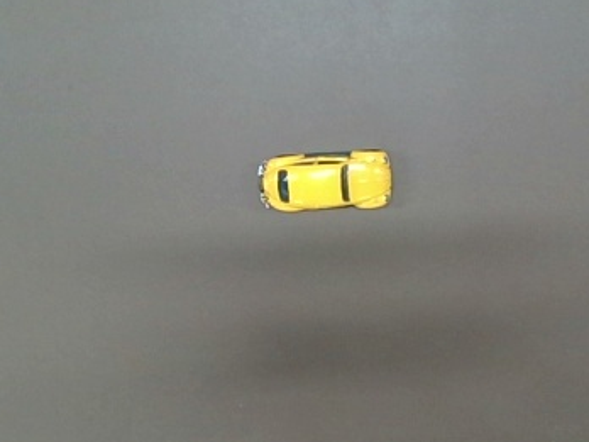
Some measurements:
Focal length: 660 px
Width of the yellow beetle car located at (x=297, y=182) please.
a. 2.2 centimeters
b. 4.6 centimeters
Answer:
b.
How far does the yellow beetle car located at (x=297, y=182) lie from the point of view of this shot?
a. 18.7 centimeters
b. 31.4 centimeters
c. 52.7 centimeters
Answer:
c.
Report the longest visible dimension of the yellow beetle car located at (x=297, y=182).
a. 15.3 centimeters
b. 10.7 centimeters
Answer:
b.
